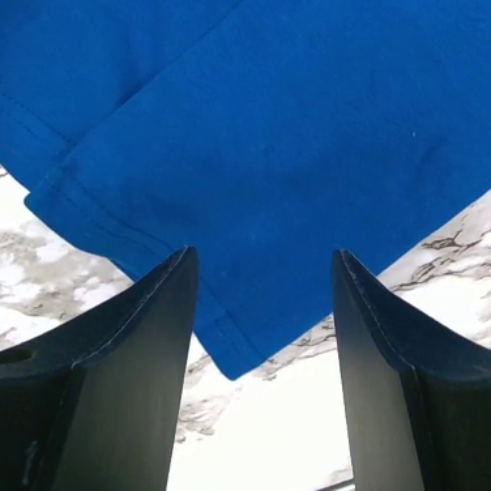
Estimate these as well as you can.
(1) With 2 inches more along my pointing direction, would I still be short of the blue cloth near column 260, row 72? Yes or no?
Solution: Yes
